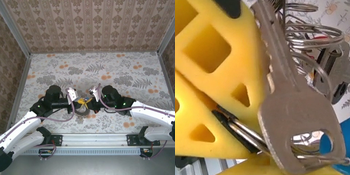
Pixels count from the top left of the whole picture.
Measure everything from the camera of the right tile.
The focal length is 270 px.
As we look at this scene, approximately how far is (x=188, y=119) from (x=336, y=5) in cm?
32.8

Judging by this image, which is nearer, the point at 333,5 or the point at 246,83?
the point at 246,83

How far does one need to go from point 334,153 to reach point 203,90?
1.49 inches

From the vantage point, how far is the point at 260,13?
0.258 ft

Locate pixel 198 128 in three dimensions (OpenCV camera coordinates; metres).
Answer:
(-0.017, 0.010, 0.073)

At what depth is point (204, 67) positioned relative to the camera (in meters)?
0.076

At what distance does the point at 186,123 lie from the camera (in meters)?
0.071

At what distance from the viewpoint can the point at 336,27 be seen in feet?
1.099

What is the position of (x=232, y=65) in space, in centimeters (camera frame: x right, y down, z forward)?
(-0.8, -0.6, 7.2)

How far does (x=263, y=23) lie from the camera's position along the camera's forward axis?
0.078 m

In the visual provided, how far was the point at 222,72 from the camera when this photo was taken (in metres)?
0.072

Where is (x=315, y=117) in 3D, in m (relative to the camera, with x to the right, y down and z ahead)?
(0.015, 0.008, 0.073)

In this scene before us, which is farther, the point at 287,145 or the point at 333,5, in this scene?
the point at 333,5

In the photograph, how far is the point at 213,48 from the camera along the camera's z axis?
0.076 metres

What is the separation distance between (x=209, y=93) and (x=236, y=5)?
25 mm

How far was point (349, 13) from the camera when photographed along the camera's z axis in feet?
1.099

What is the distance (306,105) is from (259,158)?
0.073ft

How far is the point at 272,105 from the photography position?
0.072 metres

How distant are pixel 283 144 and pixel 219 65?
0.086 ft
